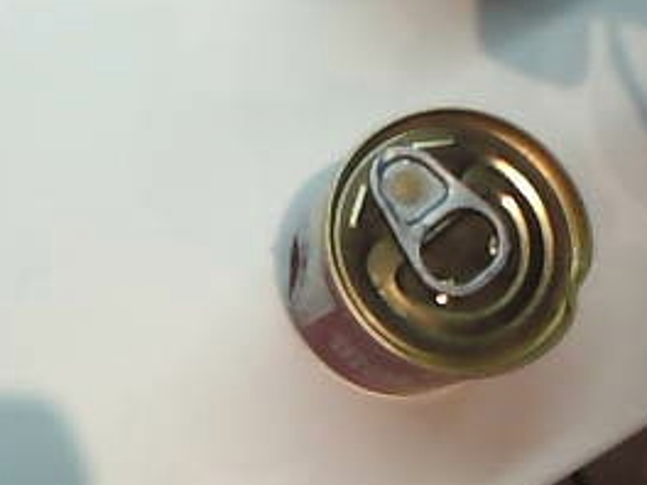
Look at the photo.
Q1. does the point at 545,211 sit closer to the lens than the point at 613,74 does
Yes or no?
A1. Yes.

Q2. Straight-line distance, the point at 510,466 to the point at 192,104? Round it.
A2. Around 11 cm, point to point.

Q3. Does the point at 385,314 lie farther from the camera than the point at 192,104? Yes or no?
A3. No.

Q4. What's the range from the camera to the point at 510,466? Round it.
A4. The depth is 25 cm.

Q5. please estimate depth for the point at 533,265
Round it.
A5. I'd estimate 22 cm.

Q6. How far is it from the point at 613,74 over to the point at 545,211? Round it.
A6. 7 cm or so.

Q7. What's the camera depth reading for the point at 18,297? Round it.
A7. It's 23 cm away.

